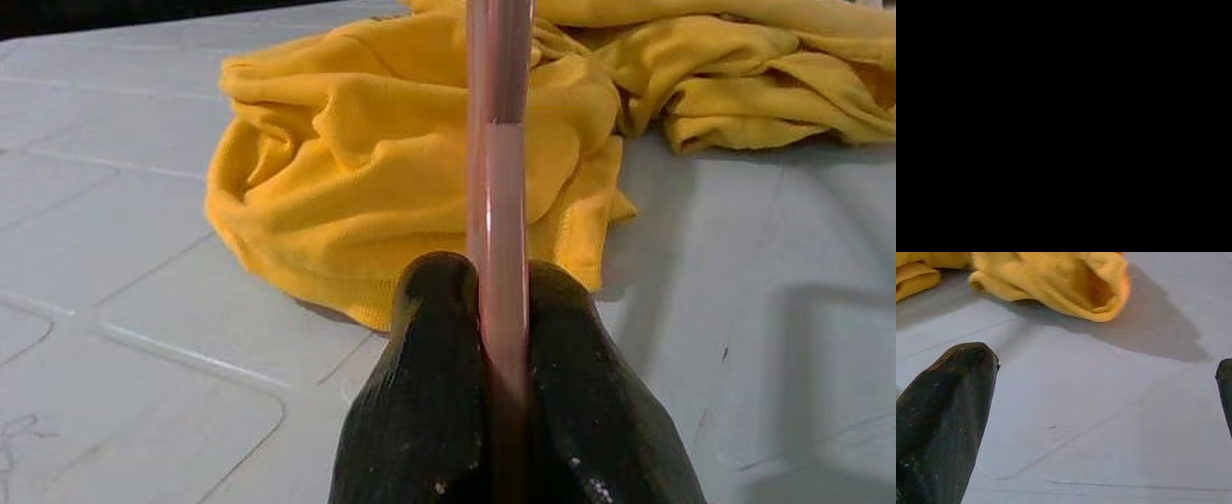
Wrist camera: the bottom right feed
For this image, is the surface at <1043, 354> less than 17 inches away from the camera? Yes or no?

yes

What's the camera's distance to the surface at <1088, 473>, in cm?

15.9

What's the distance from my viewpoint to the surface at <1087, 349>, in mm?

225

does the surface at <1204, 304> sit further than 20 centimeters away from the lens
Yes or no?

yes

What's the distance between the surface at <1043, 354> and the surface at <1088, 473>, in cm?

8.7

